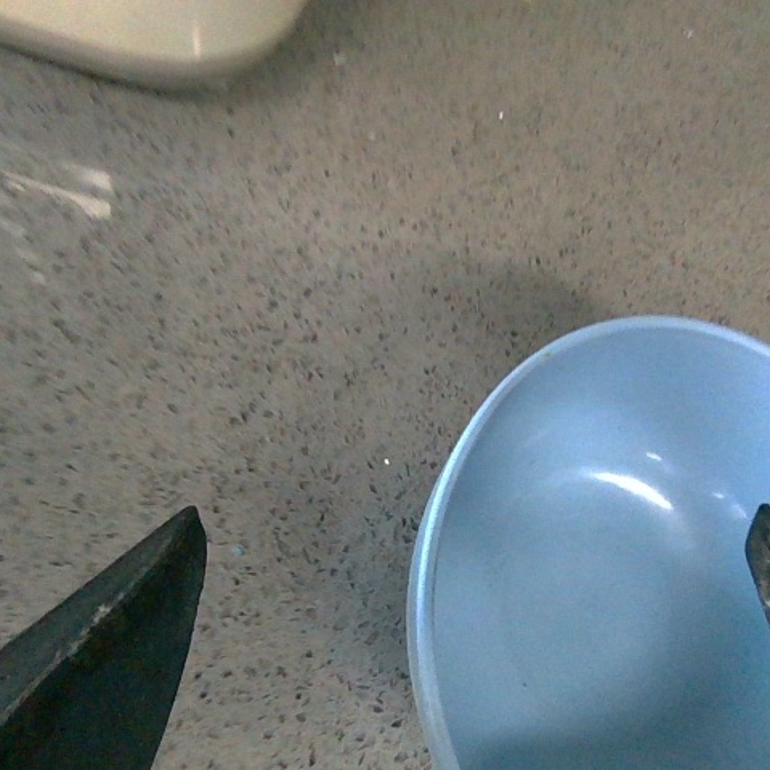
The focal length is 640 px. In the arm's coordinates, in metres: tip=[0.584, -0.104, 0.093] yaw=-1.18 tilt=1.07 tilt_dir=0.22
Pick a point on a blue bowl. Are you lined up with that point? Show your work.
Blue bowl: at (589, 629)
Where the gripper would land if lowered straight down: (430, 556)
Offset right in the image ≈ 0.062 m
Offset up in the image ≈ -0.002 m
Image right, in the arm's axes = (cos(yaw), sin(yaw)) = (cos(-1.18), sin(-1.18)) = (0.381, -0.925)
Image up, in the arm's axes = (-sin(yaw), cos(yaw)) = (0.925, 0.381)
Move = offset right · image right + offset up · image up = 0.062 · (0.381, -0.925) + (-0.002) · (0.925, 0.381) = (0.022, -0.058) m
Target = tip + move = (0.584, -0.104) + (0.022, -0.058) = (0.606, -0.162) m
Length of the move = √(0.022² + (-0.058)²) = 0.062 m
Lined up (within 0.02 m)? 0.062 ≥ 0.02, so no
